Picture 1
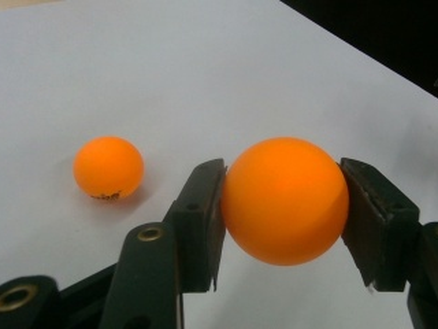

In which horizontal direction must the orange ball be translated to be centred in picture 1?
left

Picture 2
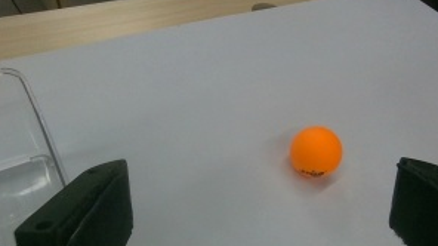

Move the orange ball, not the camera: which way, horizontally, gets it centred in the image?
left

